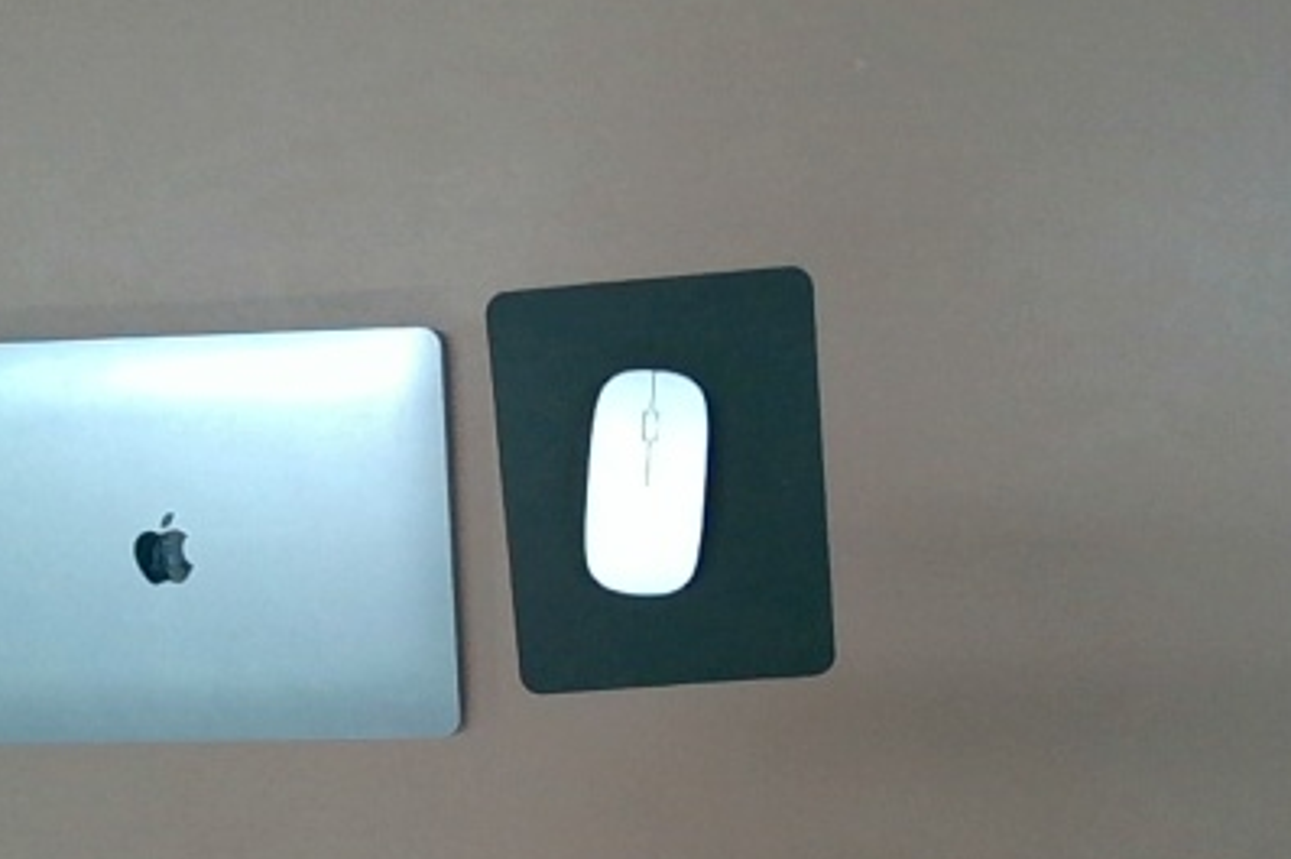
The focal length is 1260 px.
Tap the silver laptop on its left side, camera view. Does the silver laptop end up farther or closer, relative to the white mouse?
Answer: closer
Placing ten identical items end to end, which would make the shorter row: ten of the silver laptop or the white mouse?
Answer: the white mouse
Suppose something hits the white mouse on the side opposite the silver laptop. Does the white mouse move right or left in the image?
Answer: left
With a close-up lens at one fixed working distance, which of the silver laptop or the white mouse would take less scanning to image completely?
Answer: the white mouse
